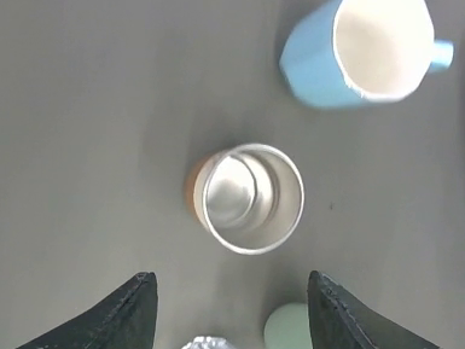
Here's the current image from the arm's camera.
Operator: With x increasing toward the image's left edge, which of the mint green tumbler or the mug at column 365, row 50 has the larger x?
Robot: the mint green tumbler
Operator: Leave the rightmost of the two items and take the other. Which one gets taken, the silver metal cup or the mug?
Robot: the silver metal cup
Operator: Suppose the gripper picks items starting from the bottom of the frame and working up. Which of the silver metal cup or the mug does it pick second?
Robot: the mug
